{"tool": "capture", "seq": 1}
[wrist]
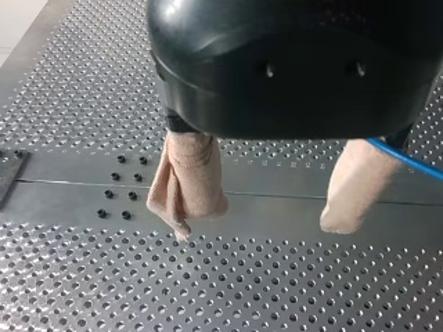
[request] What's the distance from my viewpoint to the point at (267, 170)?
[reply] 58.2 cm.
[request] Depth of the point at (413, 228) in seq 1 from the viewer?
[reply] 50.9 cm.
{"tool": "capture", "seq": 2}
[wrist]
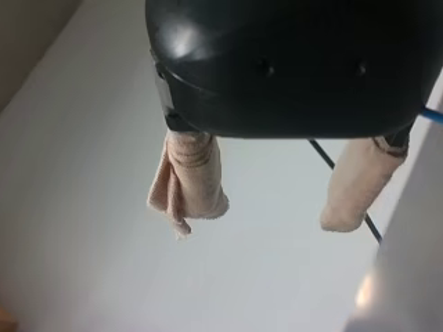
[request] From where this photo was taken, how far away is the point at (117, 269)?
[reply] 132.1 cm.
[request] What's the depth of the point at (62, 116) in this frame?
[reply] 191.5 cm.
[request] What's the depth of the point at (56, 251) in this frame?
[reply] 149.7 cm.
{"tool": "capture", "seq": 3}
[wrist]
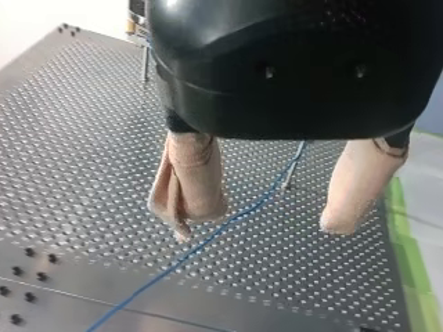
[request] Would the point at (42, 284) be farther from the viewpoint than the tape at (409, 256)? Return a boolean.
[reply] False
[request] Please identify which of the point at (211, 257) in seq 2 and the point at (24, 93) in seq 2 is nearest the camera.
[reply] The point at (211, 257) in seq 2.
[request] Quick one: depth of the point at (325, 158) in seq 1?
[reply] 59.3 cm.
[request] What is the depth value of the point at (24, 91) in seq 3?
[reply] 85.1 cm.
